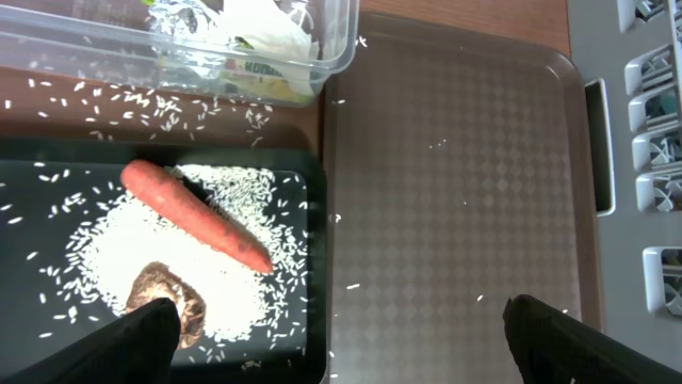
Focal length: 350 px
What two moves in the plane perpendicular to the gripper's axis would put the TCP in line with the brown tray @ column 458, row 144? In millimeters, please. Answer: right by 118 millimeters, down by 40 millimeters
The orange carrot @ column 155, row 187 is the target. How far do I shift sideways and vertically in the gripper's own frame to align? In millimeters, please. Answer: left by 138 millimeters, down by 36 millimeters
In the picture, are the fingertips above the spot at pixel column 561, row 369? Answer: yes
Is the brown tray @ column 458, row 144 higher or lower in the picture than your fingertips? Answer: higher
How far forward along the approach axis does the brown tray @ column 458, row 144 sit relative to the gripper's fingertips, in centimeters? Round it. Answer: 27 centimeters
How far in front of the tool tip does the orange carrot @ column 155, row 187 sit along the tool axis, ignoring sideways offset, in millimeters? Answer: 158 millimeters
